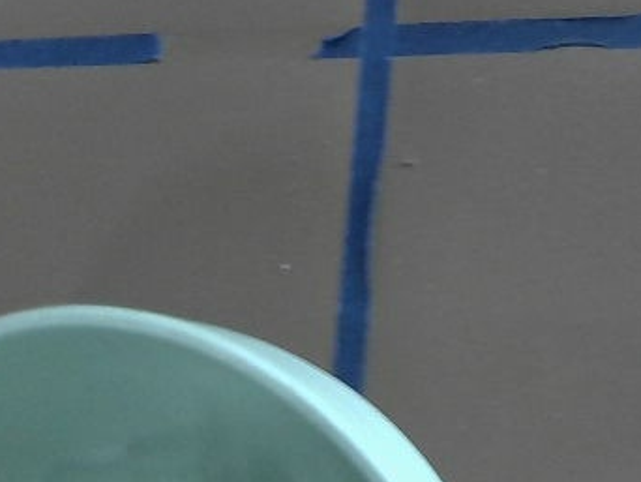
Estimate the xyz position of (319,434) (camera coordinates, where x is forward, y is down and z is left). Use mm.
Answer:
(181, 40, 0)

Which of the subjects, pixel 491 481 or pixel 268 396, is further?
pixel 491 481

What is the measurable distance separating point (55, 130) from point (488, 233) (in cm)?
14.7

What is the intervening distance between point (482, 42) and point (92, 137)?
129 millimetres

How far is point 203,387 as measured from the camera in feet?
0.599

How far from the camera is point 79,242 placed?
0.937 feet

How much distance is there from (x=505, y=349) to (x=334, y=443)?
2.86 inches

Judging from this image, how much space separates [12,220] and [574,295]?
181mm

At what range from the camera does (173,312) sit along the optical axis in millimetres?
271

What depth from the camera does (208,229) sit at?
0.270 meters

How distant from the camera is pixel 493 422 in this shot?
9.19 inches

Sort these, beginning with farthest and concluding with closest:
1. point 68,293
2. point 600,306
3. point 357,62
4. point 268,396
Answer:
point 68,293
point 357,62
point 600,306
point 268,396

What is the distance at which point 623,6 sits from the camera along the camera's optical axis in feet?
0.765

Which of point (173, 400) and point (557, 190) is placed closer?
point (173, 400)

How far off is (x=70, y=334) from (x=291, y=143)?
10.4 centimetres

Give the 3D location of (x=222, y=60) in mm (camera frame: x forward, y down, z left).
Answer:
(276, -56, 30)

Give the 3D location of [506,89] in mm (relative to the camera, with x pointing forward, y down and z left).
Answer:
(242, -43, -53)

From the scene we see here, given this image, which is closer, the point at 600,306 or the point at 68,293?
the point at 600,306

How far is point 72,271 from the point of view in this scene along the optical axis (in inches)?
11.22

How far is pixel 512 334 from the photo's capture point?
0.769 feet

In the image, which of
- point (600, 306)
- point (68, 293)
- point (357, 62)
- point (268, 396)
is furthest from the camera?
point (68, 293)

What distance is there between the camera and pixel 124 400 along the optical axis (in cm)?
18.4

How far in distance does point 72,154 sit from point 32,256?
0.113 feet
